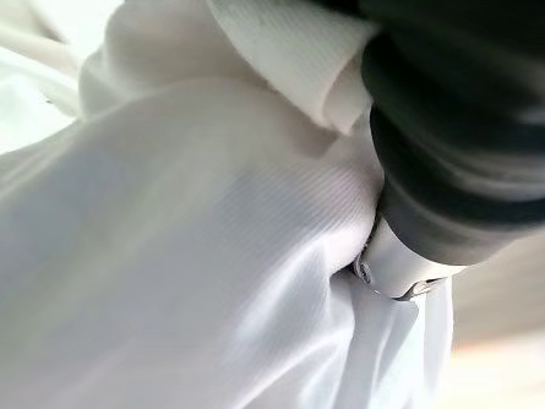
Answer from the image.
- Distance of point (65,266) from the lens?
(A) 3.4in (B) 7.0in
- (A)
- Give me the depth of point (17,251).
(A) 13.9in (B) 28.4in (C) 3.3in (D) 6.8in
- (C)
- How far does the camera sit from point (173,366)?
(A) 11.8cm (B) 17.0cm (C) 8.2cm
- (C)
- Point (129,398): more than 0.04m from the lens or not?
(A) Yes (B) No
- (A)
